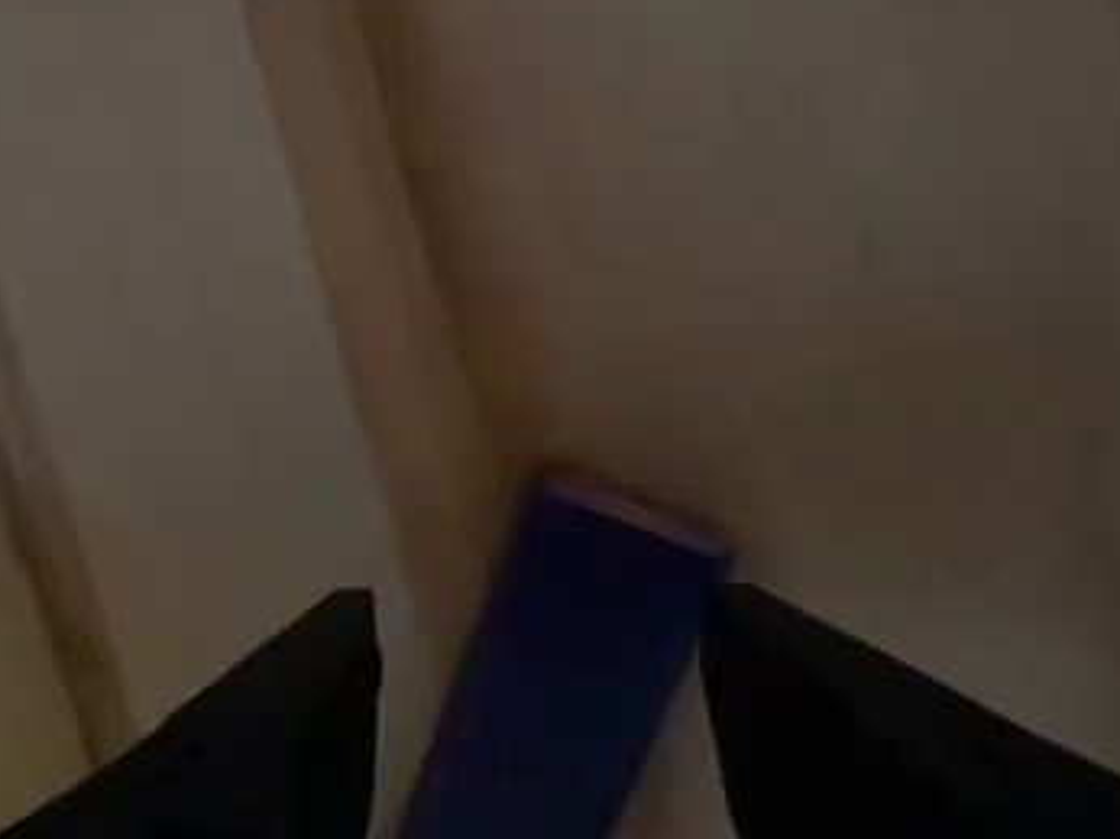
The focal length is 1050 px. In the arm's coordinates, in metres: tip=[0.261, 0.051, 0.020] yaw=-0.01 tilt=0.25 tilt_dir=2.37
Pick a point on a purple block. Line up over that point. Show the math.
Purple block: pixel (538, 749)
Going straight down, the gripper lands at: (557, 587)
Gap right in the image ≈ -0.001 m
Gap up in the image ≈ -0.019 m
Image right, in the arm's axes = (cos(yaw), sin(yaw)) = (cos(-0.01), sin(-0.01)) = (1.000, -0.010)
Image up, in the arm's axes = (-sin(yaw), cos(yaw)) = (0.010, 1.000)
Move = gap right * image right + gap up * image up = -0.001 * (1.000, -0.010) + (-0.019) * (0.010, 1.000) = (-0.001, -0.019) m
Goal = tip + move = (0.261, 0.051) + (-0.001, -0.019) = (0.260, 0.032) m
Distance to move = sqrt((-0.001)^2 + (-0.019)^2) = 0.019 m
Lined up before moving (within 0.02 m)? 0.019 < 0.02, so yes
